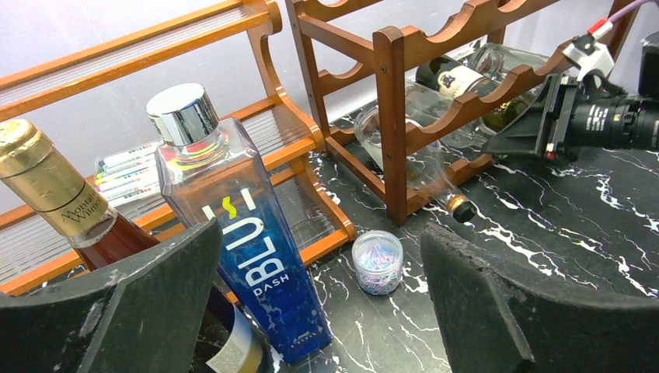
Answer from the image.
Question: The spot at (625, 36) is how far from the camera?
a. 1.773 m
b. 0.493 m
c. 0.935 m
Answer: b.

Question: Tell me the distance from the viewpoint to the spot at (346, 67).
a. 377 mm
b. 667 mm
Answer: b.

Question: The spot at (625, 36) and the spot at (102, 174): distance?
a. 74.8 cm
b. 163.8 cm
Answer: a.

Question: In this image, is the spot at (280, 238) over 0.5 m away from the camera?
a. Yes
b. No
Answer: b.

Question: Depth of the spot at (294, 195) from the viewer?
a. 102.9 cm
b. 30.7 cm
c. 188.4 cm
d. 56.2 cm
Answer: d.

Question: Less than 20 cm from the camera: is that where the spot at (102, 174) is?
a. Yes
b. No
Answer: b.

